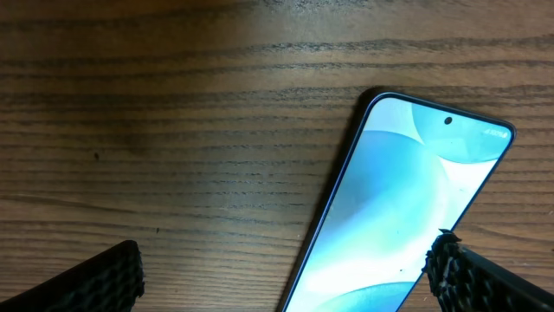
The phone on the left side of the tool? Answer yes or no. -> No.
vertical offset of the phone from the tool axis in the end effector's frame? Tell me briefly. -> Looks like 21 millimetres up.
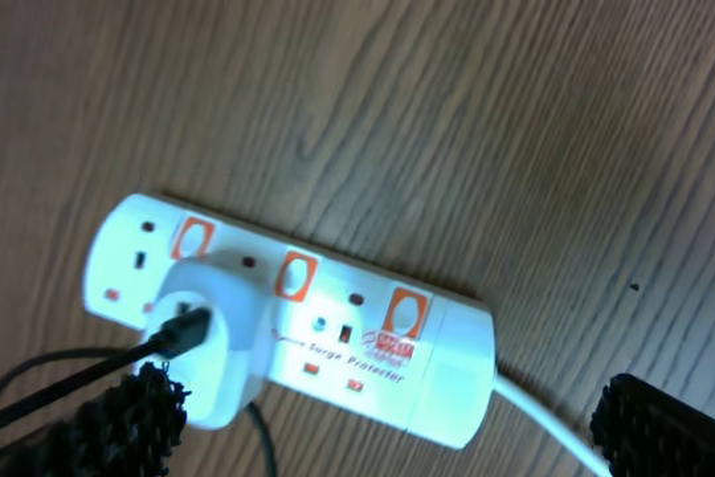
The white adapter at 366,338 on the left side of the tool? Answer yes or no. -> Yes.
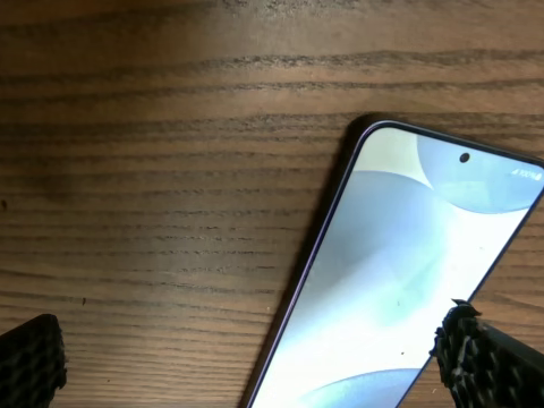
The phone on the left side of the tool? Answer yes or no. -> No.
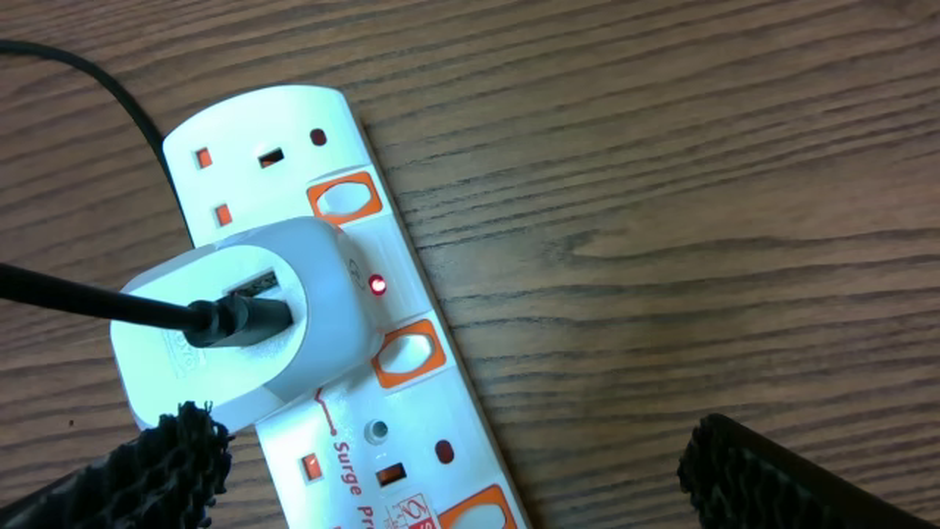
The white adapter at 250,379 on the left side of the tool? Answer yes or no. -> Yes.
